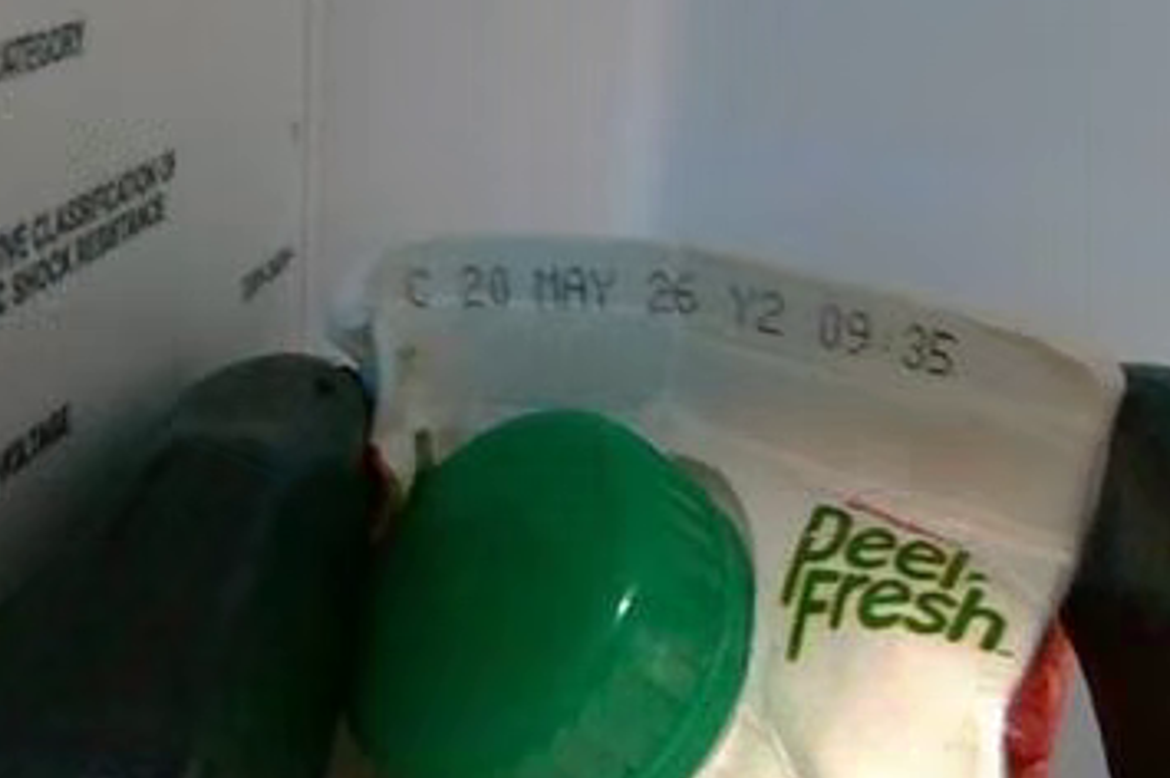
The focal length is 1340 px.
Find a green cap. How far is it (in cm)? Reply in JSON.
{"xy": [552, 670], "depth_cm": 7.6}
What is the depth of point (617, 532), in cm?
7.8
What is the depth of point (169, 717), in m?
0.060
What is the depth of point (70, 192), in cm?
8.7
